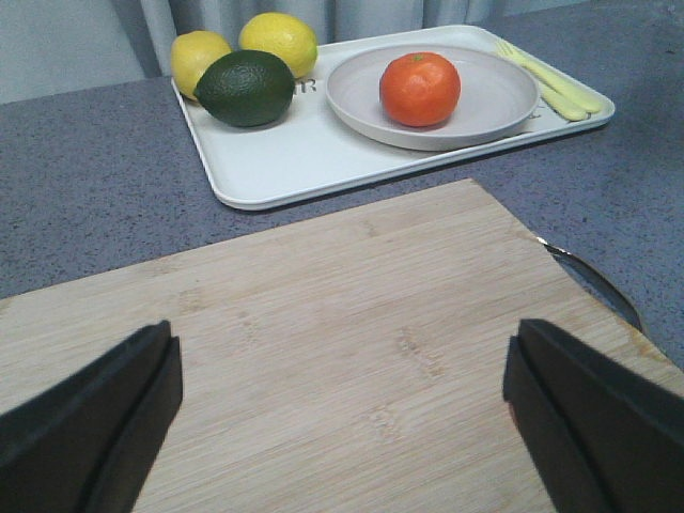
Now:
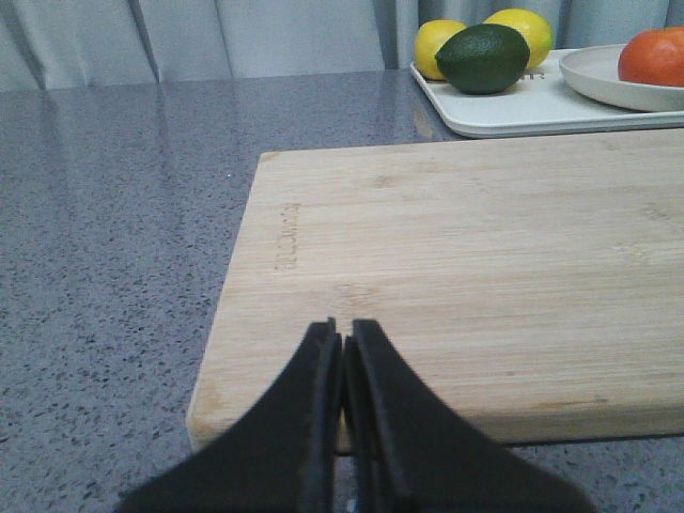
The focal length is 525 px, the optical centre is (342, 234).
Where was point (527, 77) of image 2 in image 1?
[299, 88]
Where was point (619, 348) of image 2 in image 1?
out of view
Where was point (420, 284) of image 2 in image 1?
out of view
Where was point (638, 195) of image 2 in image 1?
[394, 315]
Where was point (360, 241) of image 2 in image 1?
hidden
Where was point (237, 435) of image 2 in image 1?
on the gripper
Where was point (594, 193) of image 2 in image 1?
[356, 321]
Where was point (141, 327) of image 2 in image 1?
out of view
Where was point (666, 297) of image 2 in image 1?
[412, 493]
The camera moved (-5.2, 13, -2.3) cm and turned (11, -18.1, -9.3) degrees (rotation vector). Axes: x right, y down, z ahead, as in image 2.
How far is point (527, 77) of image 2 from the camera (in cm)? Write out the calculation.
Match in image 1: (299, 88)
Lens distortion: small
Corrected for the turn = (299, 88) rotated by (-11, 18.1, 9.3) degrees = (482, 199)
Shift in y = 199 − 77 = 122 px
Pixels from centre = 199 − 234 = -35 px
Depth = (focal length × move down − pixels from centre × move ahead) ÷ shift = (525 × 13 − (-35) × (-2.3)) ÷ 122 = (6825 − 80.5) ÷ 122 = 6744.5 ÷ 122 = 55.3 cm
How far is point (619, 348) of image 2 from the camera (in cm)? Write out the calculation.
Match in image 1: out of view, so can't triangulate
Depth ≈ 17.9 cm
